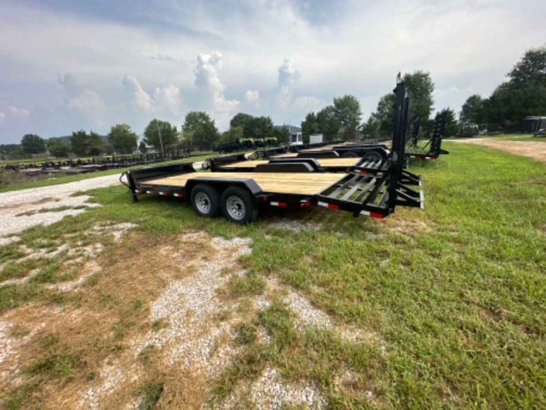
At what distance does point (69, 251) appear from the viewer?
3.93 metres

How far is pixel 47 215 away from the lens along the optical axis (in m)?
6.16

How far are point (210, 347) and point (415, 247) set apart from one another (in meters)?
2.93

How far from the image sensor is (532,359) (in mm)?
1604

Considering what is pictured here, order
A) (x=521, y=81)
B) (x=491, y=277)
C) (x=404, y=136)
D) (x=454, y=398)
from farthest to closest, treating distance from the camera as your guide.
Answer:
(x=521, y=81) > (x=404, y=136) > (x=491, y=277) > (x=454, y=398)

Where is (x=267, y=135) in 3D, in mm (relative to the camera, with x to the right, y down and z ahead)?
(-1191, -14601, 47594)

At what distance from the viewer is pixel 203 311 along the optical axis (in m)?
2.34

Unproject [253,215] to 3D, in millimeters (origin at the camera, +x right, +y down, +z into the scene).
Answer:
(-381, 199, 4320)

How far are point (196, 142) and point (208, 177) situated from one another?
5502 centimetres

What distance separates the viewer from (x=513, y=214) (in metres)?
3.97

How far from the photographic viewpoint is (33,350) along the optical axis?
2047mm

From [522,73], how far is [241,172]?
73.6 m

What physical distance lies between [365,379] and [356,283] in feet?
3.35

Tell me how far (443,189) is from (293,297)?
18.2 ft

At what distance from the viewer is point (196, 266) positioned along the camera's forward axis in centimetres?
318

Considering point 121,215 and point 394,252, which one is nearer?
point 394,252

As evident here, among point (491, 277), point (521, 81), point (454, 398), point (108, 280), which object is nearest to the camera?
point (454, 398)

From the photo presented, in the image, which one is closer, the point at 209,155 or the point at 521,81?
the point at 209,155

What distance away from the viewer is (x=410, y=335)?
184 centimetres

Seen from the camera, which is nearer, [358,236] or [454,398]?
[454,398]

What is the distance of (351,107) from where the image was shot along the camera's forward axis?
6322 centimetres

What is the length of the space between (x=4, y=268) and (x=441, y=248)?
251 inches

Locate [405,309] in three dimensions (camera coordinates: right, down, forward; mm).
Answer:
(1245, 978, 2115)
